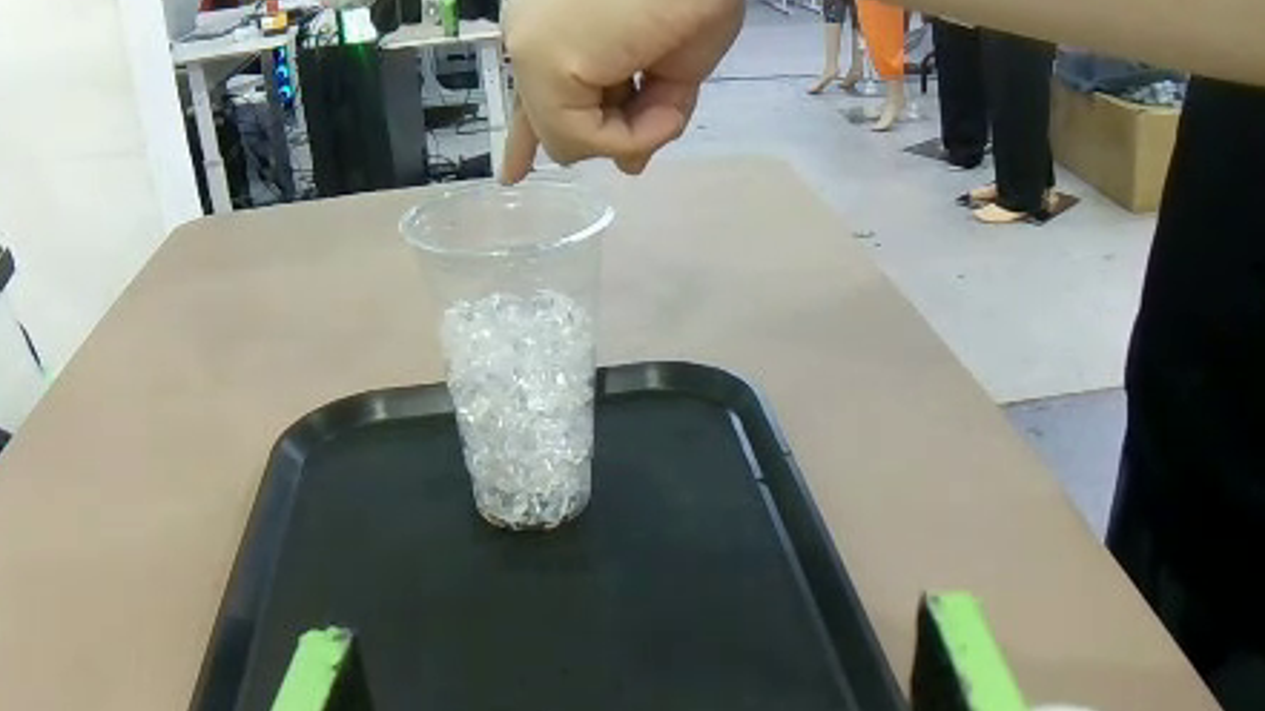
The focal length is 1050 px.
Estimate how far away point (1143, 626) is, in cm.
34.4
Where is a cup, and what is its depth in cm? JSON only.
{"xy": [523, 351], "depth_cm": 42.7}
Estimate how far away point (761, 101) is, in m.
4.596
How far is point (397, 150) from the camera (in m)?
3.002
